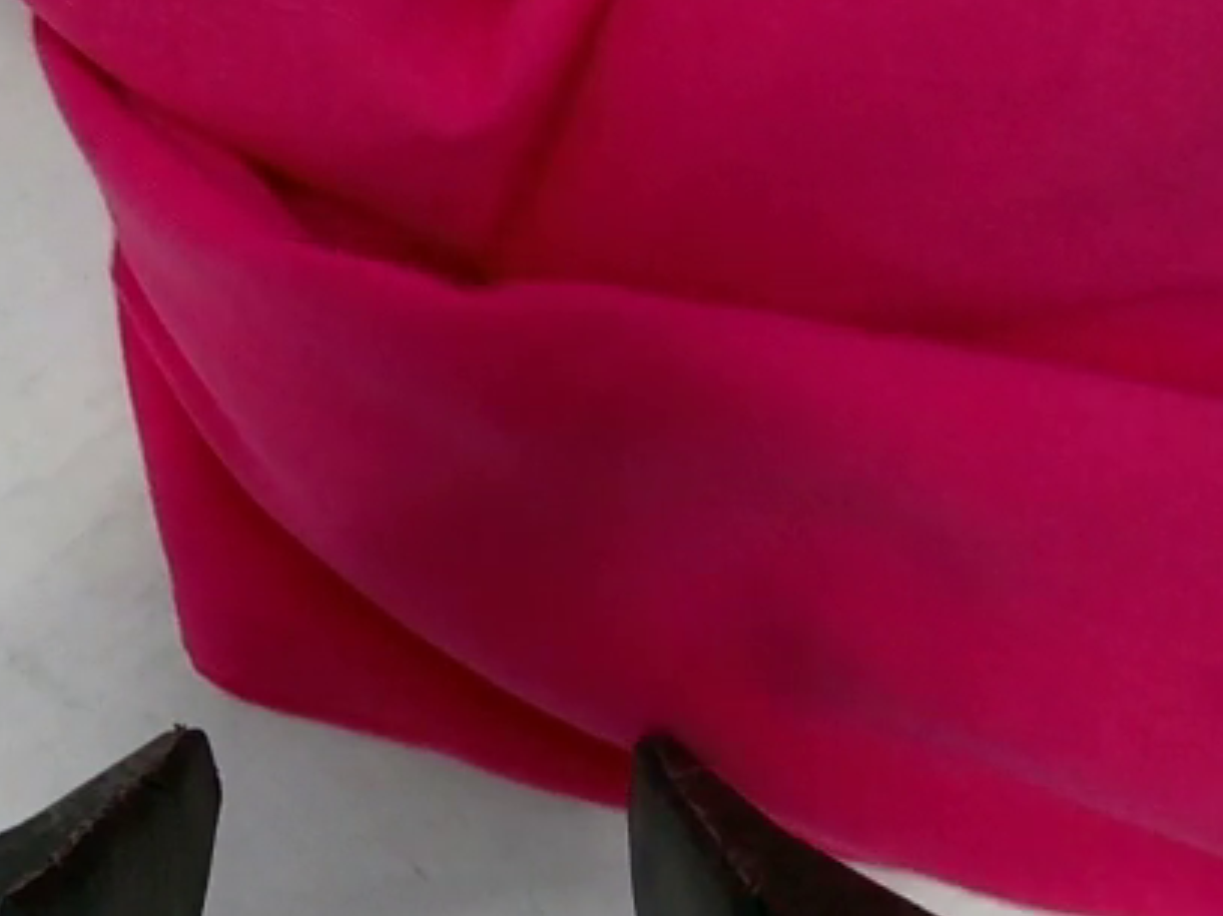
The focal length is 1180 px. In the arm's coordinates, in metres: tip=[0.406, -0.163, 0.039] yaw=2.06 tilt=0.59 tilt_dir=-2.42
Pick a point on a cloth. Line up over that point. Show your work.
Cloth: pixel (851, 349)
Going straight down, the gripper lands at: (437, 721)
Gap right in the picture ≈ 0.048 m
Gap up in the picture ≈ 0.052 m
Picture right, in the arm's axes = (cos(yaw), sin(yaw)) = (cos(2.06), sin(2.06)) = (-0.470, 0.883)
Picture up, in the arm's axes = (-sin(yaw), cos(yaw)) = (-0.883, -0.470)
Move = gap right * picture right + gap up * picture up = 0.048 * (-0.470, 0.883) + 0.052 * (-0.883, -0.470) = (-0.068, 0.018) m
Target = tip + move = (0.406, -0.163) + (-0.068, 0.018) = (0.338, -0.145) m
Distance to move = sqrt((-0.068)^2 + 0.018^2) = 0.070 m
Lined up to begin with (within 0.02 m)? 0.070 >= 0.02, so no
